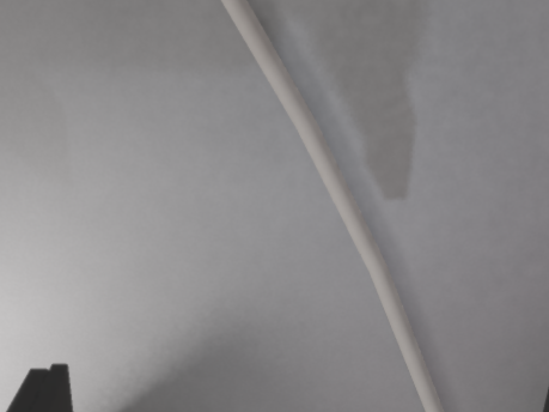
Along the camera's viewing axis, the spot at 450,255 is 15.8 centimeters out.
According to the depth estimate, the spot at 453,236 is 15.7 centimeters from the camera.
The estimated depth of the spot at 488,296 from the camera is 16.2 centimeters.
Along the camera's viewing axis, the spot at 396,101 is 14.5 centimeters out.
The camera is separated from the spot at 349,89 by 14.4 centimeters.
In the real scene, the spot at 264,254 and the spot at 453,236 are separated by 4.4 centimeters, point to point.
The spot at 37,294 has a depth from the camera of 16.3 centimeters.
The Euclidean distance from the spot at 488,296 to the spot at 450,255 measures 1.5 centimeters.
